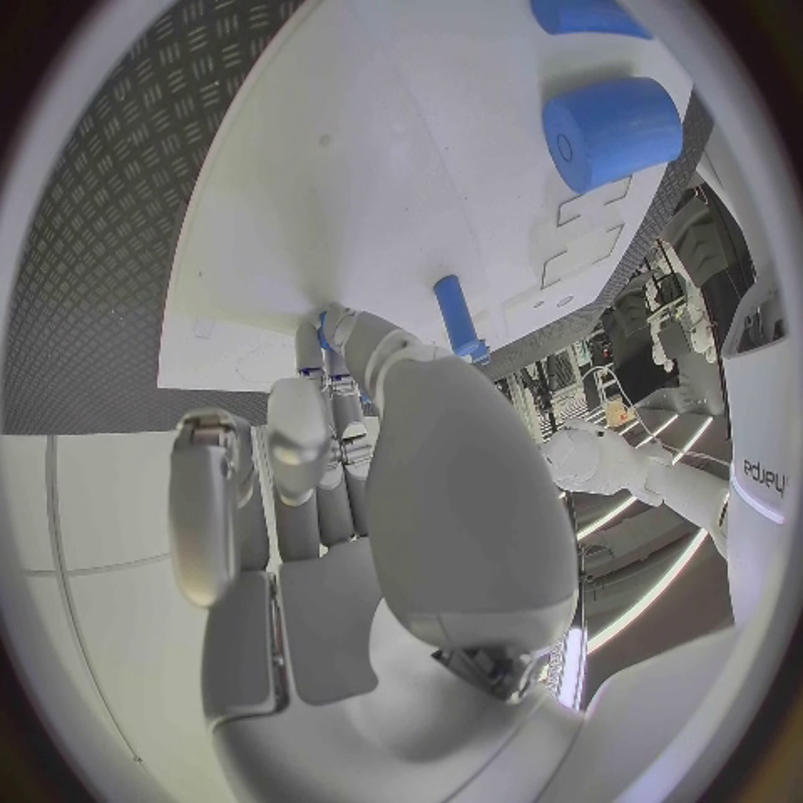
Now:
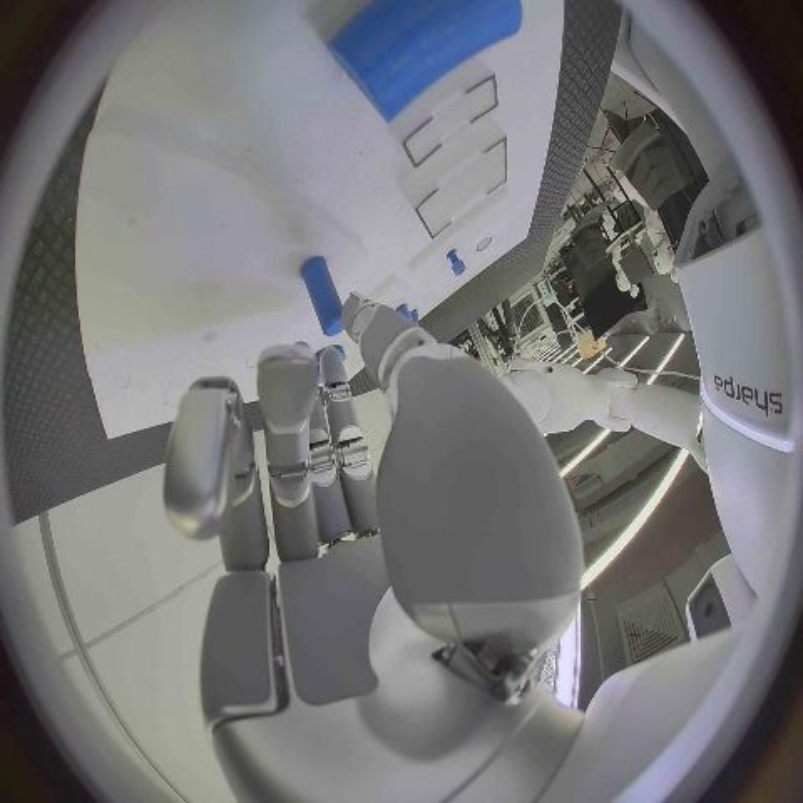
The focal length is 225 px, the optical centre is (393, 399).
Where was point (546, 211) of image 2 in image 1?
[616, 281]
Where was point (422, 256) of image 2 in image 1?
[516, 300]
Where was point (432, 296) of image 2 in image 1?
[504, 337]
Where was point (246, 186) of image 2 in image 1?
[436, 177]
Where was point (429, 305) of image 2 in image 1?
[497, 344]
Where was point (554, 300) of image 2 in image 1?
[588, 361]
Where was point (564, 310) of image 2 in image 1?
[597, 373]
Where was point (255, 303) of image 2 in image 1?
[374, 298]
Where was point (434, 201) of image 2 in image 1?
[559, 259]
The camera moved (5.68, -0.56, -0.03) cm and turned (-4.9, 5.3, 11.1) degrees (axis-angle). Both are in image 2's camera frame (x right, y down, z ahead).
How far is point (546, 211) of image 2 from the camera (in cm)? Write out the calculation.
Match in image 1: (616, 281)
Lens distortion: too large to triangulate
Depth ≈ 22.4 cm
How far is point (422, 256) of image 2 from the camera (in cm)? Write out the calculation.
Match in image 1: (516, 300)
Lens distortion: too large to triangulate
Depth ≈ 19.0 cm
